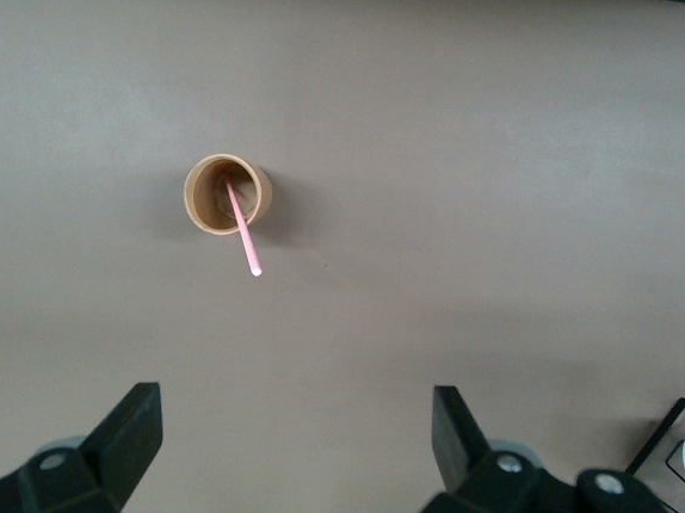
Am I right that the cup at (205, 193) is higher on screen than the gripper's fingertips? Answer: Yes.
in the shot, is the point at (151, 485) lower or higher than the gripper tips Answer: Lower.
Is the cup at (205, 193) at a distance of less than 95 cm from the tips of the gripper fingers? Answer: Yes.
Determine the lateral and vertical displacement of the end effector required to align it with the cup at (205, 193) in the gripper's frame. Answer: Left by 13.1 cm, then up by 5.7 cm.
